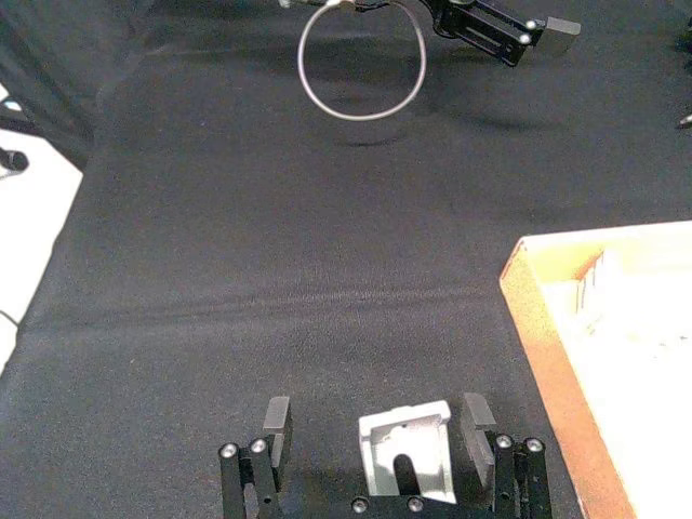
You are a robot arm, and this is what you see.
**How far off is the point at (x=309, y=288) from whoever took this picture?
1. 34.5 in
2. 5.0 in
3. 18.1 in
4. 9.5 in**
4

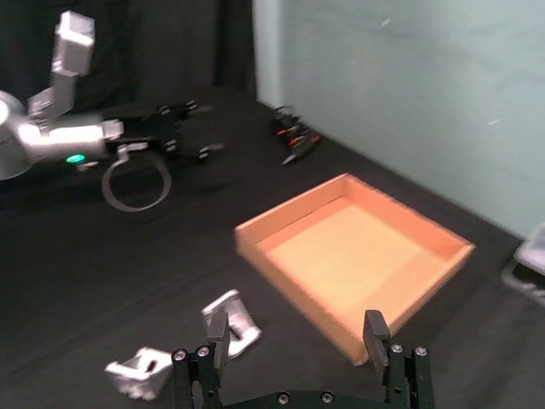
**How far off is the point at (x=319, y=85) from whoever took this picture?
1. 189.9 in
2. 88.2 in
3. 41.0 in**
3

